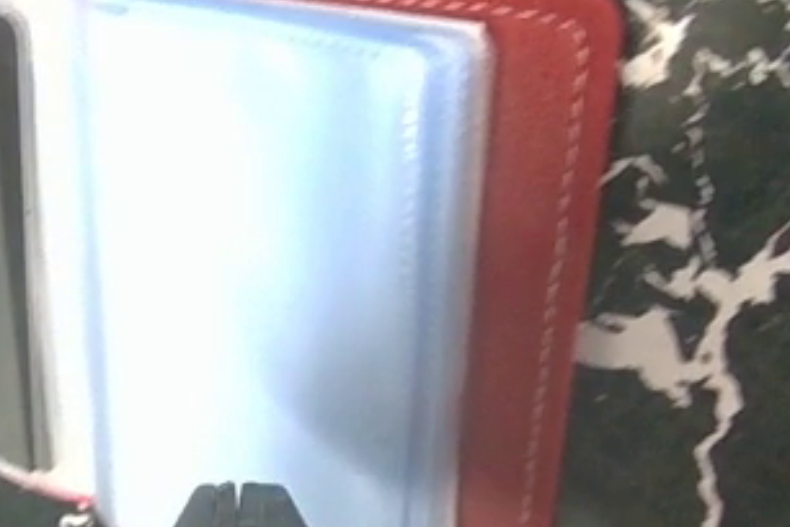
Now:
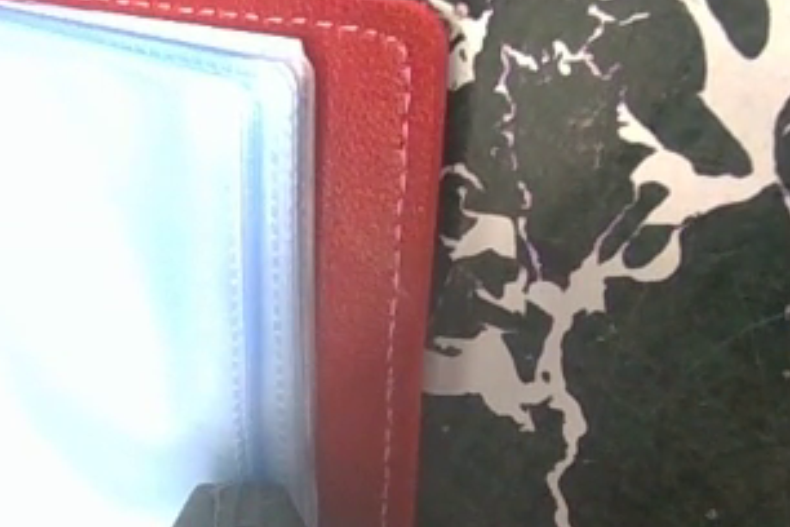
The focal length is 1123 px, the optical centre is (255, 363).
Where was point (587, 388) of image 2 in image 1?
[746, 371]
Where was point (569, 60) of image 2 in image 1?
[763, 69]
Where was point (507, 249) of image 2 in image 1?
[681, 238]
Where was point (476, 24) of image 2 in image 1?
[674, 28]
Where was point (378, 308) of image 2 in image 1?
[551, 286]
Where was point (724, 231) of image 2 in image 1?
out of view
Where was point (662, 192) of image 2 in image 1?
out of view
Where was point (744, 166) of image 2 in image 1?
out of view
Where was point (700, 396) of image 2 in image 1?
out of view
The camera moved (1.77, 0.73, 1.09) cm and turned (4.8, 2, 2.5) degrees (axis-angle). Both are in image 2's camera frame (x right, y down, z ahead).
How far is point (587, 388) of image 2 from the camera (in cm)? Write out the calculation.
In image 1: (746, 371)
Lens distortion: small
Corrected for the turn = (746, 371) rotated by (-4.8, -2, -2.5) degrees = (703, 444)
Parallax in x = 703 - 587 = 116 px
Pixels from centre = 703 - 255 = 448 px
Depth = (focal length × move right - pixels from centre × move ahead) / parallax = (1123 × 1.77 - 448 × 1.09) / 116 = (1987.71 - 488.32) / 116 = 1499.39 / 116 = 12.9 cm
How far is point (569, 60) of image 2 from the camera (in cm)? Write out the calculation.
In image 1: (763, 69)
Lens distortion: small
Corrected for the turn = (763, 69) rotated by (-4.8, -2, -2.5) degrees = (697, 151)
Parallax in x = 697 - 569 = 128 px
Pixels from centre = 697 - 255 = 442 px
Depth = (focal length × move right - pixels from centre × move ahead) / parallax = (1123 × 1.77 - 442 × 1.09) / 128 = (1987.71 - 481.78) / 128 = 1505.93 / 128 = 11.8 cm
